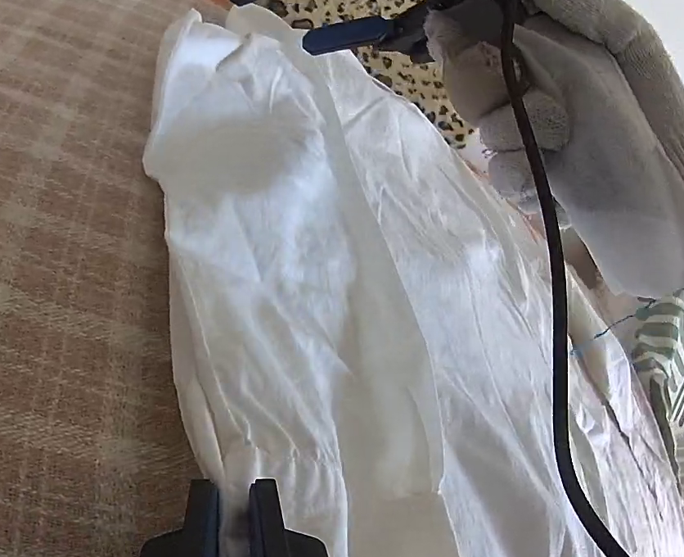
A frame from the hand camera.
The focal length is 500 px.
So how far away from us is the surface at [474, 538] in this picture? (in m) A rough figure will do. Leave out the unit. 0.20
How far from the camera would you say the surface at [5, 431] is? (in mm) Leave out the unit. 108
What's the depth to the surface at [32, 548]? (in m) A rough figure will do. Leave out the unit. 0.09
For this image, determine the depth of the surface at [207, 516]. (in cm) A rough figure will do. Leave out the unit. 10
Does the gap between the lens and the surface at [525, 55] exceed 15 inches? No.
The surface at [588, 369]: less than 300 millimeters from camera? No.
